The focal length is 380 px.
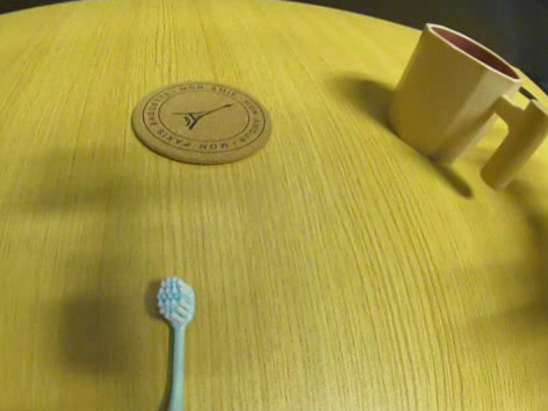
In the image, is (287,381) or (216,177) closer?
(287,381)

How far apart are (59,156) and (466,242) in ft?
0.873

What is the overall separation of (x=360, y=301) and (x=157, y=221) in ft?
0.369

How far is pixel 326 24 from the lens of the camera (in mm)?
417

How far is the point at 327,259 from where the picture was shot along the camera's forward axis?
0.190 metres

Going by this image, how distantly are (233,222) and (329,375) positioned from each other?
9.8 cm

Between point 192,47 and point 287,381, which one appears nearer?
point 287,381

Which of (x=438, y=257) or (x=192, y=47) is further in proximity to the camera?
(x=192, y=47)

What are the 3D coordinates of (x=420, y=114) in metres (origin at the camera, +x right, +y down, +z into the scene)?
(0.110, -0.078, 0.251)

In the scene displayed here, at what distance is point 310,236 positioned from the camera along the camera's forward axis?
0.197 metres

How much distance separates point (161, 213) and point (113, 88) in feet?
0.446

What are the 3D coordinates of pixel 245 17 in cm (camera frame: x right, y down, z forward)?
(-1.4, -24.7, 38.2)

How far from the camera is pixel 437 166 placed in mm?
271

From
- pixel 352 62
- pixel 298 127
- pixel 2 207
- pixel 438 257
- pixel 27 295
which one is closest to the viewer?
pixel 27 295

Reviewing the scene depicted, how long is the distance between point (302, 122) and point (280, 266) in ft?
0.426

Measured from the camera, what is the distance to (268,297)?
0.168 m

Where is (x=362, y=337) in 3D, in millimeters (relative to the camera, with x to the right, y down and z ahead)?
(46, 68, 167)

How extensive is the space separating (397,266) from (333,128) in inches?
4.77

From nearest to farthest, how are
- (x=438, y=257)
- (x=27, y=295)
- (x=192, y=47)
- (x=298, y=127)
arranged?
1. (x=27, y=295)
2. (x=438, y=257)
3. (x=298, y=127)
4. (x=192, y=47)

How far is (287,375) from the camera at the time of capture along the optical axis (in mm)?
146

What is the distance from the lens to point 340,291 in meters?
0.180

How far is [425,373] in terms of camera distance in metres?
0.163

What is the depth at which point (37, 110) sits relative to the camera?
0.219 metres
